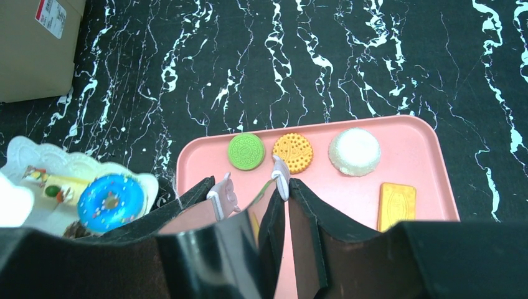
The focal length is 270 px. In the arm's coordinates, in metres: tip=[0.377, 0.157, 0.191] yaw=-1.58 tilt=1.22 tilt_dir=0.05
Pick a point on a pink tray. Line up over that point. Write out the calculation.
Pink tray: pixel (411, 165)
Where the gripper would land: (282, 216)
Error right in the picture ≈ 0.149 m
Error up in the picture ≈ 0.051 m
Picture right, in the arm's axes = (cos(yaw), sin(yaw)) = (cos(-1.58), sin(-1.58)) = (-0.009, -1.000)
Picture up, in the arm's axes = (-sin(yaw), cos(yaw)) = (1.000, -0.009)
Move = error right × picture right + error up × picture up = 0.149 × (-0.009, -1.000) + 0.051 × (1.000, -0.009) = (0.050, -0.149) m
Target = tip + move = (0.377, 0.157) + (0.050, -0.149) = (0.427, 0.008) m
Length of the move = √(0.050² + (-0.149)²) = 0.157 m
Lined up to begin with (within 0.02 m)? 0.157 ≥ 0.02, so no
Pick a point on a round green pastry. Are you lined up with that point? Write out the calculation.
Round green pastry: pixel (246, 151)
Where the gripper would land: (282, 216)
Error right in the picture ≈ -0.039 m
Error up in the picture ≈ 0.077 m
Picture right, in the arm's axes = (cos(yaw), sin(yaw)) = (cos(-1.58), sin(-1.58)) = (-0.009, -1.000)
Picture up, in the arm's axes = (-sin(yaw), cos(yaw)) = (1.000, -0.009)
Move = error right × picture right + error up × picture up = -0.039 × (-0.009, -1.000) + 0.077 × (1.000, -0.009) = (0.077, 0.038) m
Target = tip + move = (0.377, 0.157) + (0.077, 0.038) = (0.454, 0.195) m
Length of the move = √(0.077² + 0.038²) = 0.086 m
Lined up (within 0.02 m)? 0.086 ≥ 0.02, so no
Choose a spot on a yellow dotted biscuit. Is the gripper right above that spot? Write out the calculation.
Yellow dotted biscuit: pixel (292, 147)
Where the gripper would land: (282, 216)
Error right in the picture ≈ 0.015 m
Error up in the picture ≈ 0.078 m
Picture right, in the arm's axes = (cos(yaw), sin(yaw)) = (cos(-1.58), sin(-1.58)) = (-0.009, -1.000)
Picture up, in the arm's axes = (-sin(yaw), cos(yaw)) = (1.000, -0.009)
Move = error right × picture right + error up × picture up = 0.015 × (-0.009, -1.000) + 0.078 × (1.000, -0.009) = (0.078, -0.016) m
Target = tip + move = (0.377, 0.157) + (0.078, -0.016) = (0.455, 0.141) m
Length of the move = √(0.078² + (-0.016)²) = 0.080 m
Lined up (within 0.02 m)? 0.080 ≥ 0.02, so no
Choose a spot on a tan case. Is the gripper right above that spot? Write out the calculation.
Tan case: pixel (37, 65)
Where the gripper would land: (282, 216)
Error right in the picture ≈ -0.304 m
Error up in the picture ≈ 0.192 m
Picture right, in the arm's axes = (cos(yaw), sin(yaw)) = (cos(-1.58), sin(-1.58)) = (-0.009, -1.000)
Picture up, in the arm's axes = (-sin(yaw), cos(yaw)) = (1.000, -0.009)
Move = error right × picture right + error up × picture up = -0.304 × (-0.009, -1.000) + 0.192 × (1.000, -0.009) = (0.195, 0.302) m
Target = tip + move = (0.377, 0.157) + (0.195, 0.302) = (0.572, 0.459) m
Length of the move = √(0.195² + 0.302²) = 0.359 m
Lined up (within 0.02 m)? 0.359 ≥ 0.02, so no
